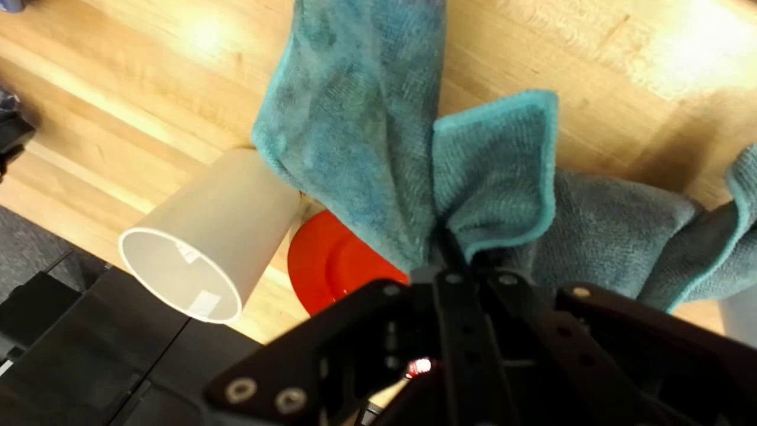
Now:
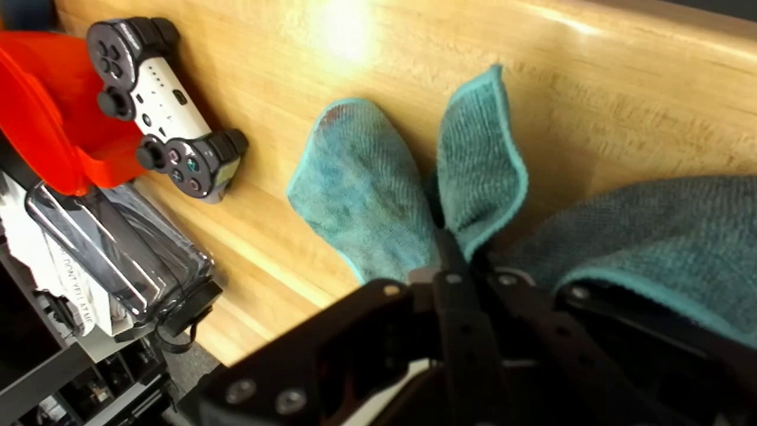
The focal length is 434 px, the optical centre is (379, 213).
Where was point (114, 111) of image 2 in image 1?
out of view
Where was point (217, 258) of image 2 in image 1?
[24, 92]
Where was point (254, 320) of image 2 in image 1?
[77, 164]
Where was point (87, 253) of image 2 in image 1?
out of view
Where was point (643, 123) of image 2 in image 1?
out of view
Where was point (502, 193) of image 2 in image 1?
moved
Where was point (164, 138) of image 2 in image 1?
out of view
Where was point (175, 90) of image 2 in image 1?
out of view
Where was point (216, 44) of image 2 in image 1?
out of view
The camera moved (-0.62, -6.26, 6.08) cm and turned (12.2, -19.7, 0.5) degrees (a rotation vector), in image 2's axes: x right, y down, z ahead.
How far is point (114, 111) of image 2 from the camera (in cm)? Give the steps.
In image 1: out of view, so can't triangulate
Depth: about 31.2 cm
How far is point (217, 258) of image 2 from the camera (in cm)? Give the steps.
In image 1: (24, 92)
Lens distortion: small
With the camera's turn undone = (24, 92) rotated by (-12.2, 19.7, -0.5) degrees = (231, 202)
Disparity in y = 202 - 258 = -56 px
Pixels from centre = 202 - 213 = -11 px
Depth = (focal length * move down - pixels from centre * move ahead) / disparity = (434 * (-6.26) - (-11) * 6.08) / (-56) = (-2716.84 - (-66.88)) / (-56) = -2649.96 / (-56) = 47.3 cm
